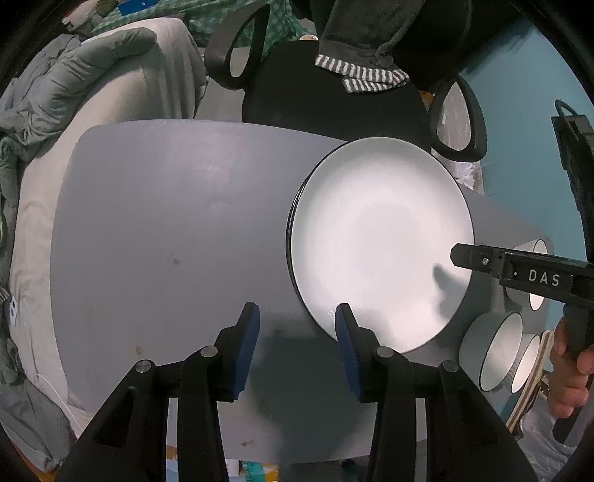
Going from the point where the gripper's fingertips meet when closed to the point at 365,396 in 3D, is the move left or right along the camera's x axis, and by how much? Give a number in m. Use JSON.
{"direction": "right", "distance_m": 0.024}

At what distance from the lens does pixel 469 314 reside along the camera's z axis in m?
0.228

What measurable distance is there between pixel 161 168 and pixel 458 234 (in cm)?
28.5

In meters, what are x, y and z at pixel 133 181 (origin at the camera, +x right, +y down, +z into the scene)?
(-0.158, -0.067, 0.174)

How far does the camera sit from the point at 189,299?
183 mm

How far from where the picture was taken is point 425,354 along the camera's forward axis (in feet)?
0.709

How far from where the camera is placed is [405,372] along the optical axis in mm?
63

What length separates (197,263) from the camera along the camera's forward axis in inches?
7.27

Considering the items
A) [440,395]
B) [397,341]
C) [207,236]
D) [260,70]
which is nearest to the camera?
[440,395]

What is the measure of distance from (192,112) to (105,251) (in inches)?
35.75

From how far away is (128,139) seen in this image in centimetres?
17.1

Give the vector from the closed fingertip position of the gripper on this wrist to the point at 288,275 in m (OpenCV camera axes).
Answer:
(-0.006, -0.013, 0.065)

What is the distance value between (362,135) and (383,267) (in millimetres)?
378

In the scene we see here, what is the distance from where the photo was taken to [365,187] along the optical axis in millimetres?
175

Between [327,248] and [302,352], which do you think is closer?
[327,248]

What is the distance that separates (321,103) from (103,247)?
48.4 centimetres

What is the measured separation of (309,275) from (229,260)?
2.89 inches

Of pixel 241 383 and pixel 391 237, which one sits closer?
pixel 241 383

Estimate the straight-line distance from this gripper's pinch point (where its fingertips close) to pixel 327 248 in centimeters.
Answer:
6.0

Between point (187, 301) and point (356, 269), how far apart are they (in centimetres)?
14.9

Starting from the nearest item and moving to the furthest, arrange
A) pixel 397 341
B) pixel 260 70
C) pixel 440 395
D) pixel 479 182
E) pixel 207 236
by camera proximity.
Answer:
1. pixel 440 395
2. pixel 397 341
3. pixel 207 236
4. pixel 260 70
5. pixel 479 182

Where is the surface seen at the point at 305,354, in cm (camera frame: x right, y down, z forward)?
(0.8, 9.7, 19.8)

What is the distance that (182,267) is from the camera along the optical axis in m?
0.183

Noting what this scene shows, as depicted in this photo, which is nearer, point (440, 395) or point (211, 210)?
point (440, 395)

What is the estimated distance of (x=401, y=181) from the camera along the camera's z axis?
0.177 metres

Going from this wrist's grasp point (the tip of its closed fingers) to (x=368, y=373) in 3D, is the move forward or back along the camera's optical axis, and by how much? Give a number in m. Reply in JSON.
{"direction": "back", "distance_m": 0.061}

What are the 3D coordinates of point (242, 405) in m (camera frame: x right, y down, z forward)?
(-0.055, 0.158, 0.188)
